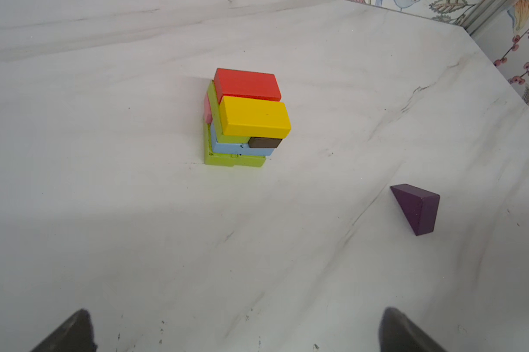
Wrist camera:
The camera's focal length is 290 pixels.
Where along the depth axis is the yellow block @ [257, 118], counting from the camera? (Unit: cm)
25.6
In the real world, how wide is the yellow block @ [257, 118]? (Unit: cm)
3.4
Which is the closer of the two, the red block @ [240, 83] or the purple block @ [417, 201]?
red block
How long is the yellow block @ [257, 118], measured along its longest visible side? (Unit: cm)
6.3
